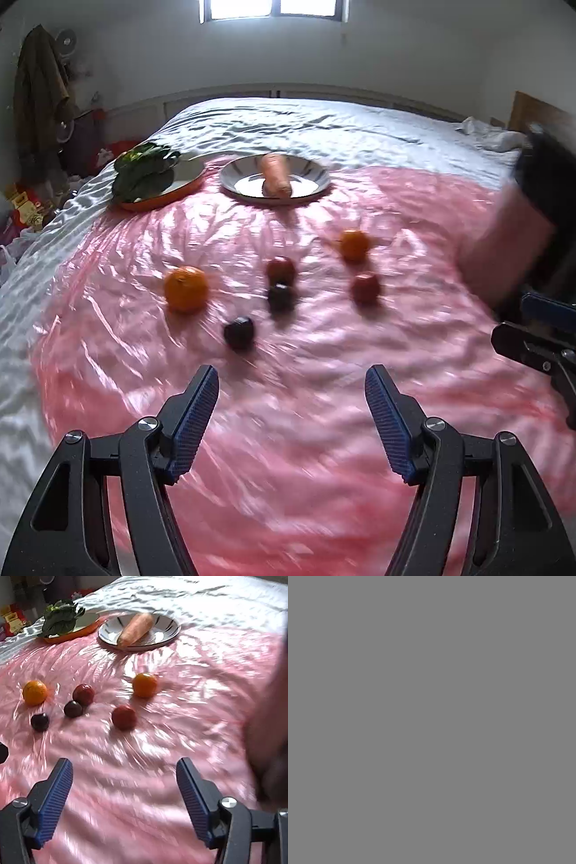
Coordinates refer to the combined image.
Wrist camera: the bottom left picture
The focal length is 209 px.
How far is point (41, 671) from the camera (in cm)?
38.5
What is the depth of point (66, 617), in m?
0.503
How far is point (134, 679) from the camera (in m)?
0.309
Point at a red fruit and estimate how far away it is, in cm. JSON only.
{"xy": [124, 717], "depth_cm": 26.2}
